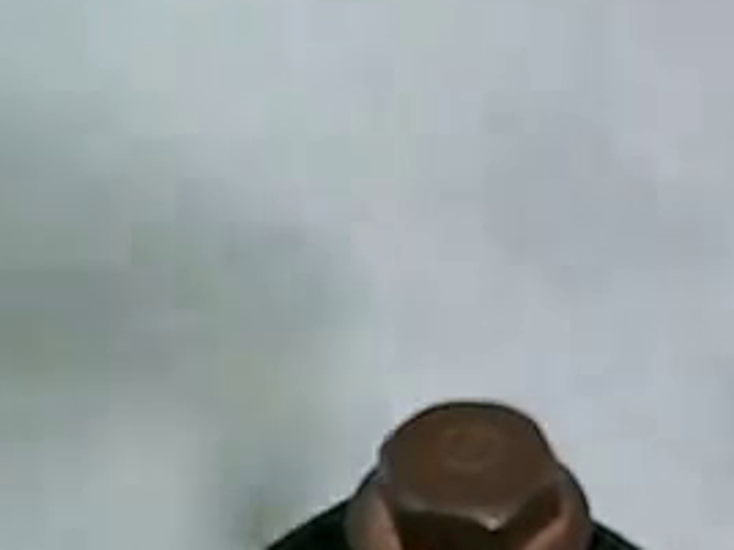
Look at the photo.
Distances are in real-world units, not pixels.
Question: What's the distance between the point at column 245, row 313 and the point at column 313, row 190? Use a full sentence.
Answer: The segment joining the point at column 245, row 313 and the point at column 313, row 190 has a length of 0.7 inches.

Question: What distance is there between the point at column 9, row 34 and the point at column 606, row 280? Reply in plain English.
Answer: Straight-line distance, the point at column 9, row 34 to the point at column 606, row 280: 2.6 inches.

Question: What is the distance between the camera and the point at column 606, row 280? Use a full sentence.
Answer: Along the camera's viewing axis, the point at column 606, row 280 is 5.3 inches out.

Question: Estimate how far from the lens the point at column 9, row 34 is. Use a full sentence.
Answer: From the lens, the point at column 9, row 34 is about 4.9 inches away.

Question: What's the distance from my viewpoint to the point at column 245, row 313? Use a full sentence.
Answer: The point at column 245, row 313 sits 5.6 inches from the camera.

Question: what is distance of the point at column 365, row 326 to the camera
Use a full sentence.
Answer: The point at column 365, row 326 lies at roughly 5.6 inches from the camera.

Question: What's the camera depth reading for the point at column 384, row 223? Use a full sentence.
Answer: The point at column 384, row 223 is at a depth of 5.3 inches.

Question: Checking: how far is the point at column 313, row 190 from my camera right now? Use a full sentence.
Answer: The depth at the point at column 313, row 190 is 5.2 inches.

